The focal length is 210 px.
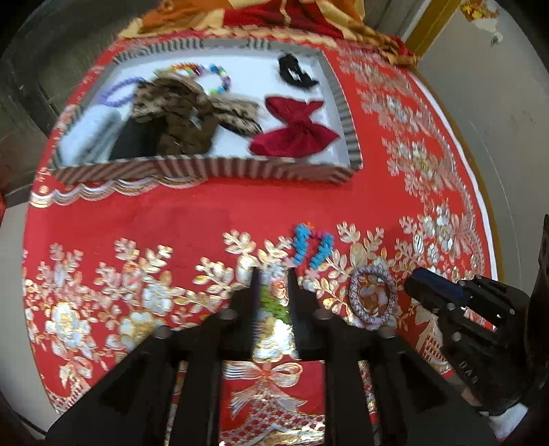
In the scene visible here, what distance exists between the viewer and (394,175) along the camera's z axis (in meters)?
0.231

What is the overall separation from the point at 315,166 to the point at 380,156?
0.126 m

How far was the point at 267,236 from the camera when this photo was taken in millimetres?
181

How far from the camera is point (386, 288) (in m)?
0.186

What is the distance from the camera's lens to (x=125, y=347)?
130 mm

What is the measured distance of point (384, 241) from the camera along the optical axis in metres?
0.201

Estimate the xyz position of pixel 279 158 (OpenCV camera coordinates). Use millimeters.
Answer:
(6, -52, 160)

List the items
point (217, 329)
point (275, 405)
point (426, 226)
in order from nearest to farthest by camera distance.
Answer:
point (217, 329) < point (275, 405) < point (426, 226)

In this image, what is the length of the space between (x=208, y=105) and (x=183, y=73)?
4.81 inches

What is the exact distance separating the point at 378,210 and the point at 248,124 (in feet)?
0.538

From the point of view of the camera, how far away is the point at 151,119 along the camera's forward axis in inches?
6.29

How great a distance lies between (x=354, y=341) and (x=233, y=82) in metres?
0.291

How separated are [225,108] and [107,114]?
13.4 cm

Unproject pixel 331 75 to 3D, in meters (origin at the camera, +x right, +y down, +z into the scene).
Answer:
(0.079, -0.195, 0.220)

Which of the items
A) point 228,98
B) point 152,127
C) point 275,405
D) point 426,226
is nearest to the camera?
point 275,405

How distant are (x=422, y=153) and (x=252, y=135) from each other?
0.882 ft

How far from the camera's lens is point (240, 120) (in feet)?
0.632

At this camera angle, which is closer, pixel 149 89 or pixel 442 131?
pixel 149 89

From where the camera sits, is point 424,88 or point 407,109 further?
point 424,88

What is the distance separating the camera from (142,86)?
5.64 inches

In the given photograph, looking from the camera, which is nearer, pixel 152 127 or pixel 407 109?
pixel 152 127

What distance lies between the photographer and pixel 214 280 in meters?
0.163

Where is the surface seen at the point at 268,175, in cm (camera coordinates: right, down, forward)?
(-0.3, -4.4, 18.7)
